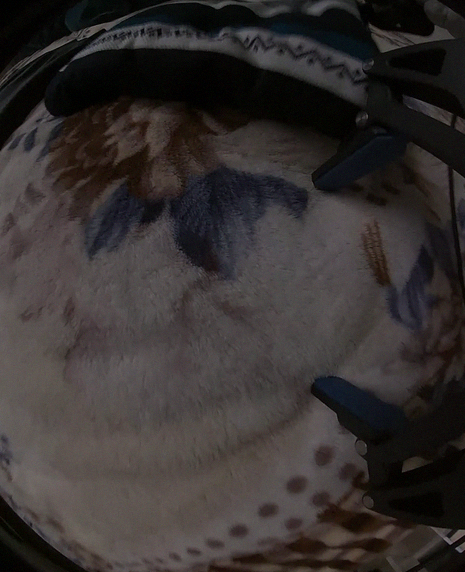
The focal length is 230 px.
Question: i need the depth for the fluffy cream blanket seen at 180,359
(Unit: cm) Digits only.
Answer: 8.5

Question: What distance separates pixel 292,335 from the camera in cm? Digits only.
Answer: 8.8

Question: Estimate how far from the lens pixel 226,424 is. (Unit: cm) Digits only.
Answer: 8.1

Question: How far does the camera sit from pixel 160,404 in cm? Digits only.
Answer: 8.1

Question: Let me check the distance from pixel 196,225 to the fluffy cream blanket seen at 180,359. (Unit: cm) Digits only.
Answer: 5.7

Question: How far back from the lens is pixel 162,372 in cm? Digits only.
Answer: 8.3

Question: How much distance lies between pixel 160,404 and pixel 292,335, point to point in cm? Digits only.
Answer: 6.2

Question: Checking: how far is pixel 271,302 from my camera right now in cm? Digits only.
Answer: 8.9

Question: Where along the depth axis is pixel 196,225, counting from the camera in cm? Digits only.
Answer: 9.4

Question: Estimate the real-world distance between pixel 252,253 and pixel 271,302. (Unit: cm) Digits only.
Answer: 2.2

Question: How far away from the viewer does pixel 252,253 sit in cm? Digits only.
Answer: 9.2

